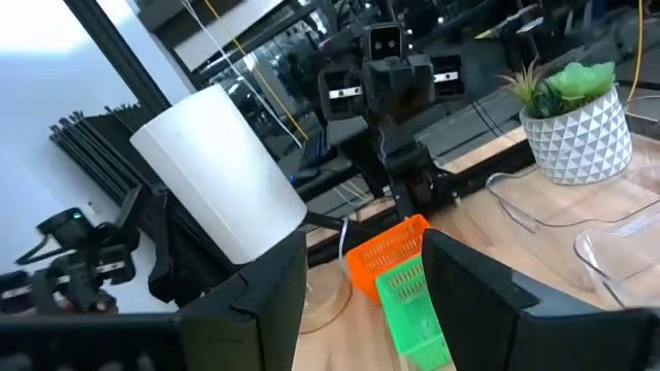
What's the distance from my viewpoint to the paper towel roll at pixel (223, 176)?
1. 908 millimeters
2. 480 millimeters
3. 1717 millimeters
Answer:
2
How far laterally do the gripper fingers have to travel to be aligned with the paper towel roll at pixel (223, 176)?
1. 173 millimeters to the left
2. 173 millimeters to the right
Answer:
1
